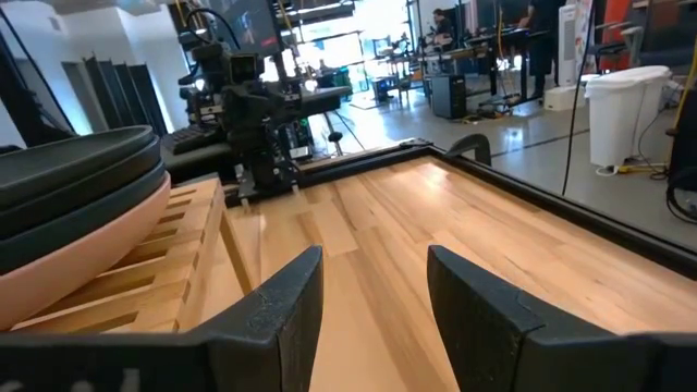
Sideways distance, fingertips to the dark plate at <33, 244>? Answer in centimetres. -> 11.8 cm left.
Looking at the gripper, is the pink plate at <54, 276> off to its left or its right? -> Left.
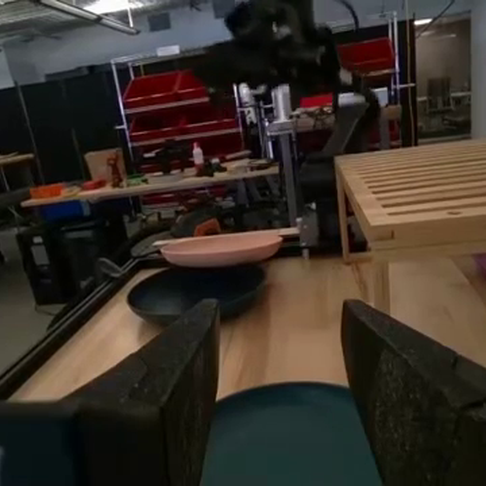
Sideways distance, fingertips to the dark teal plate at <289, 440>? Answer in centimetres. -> 2.0 cm right.
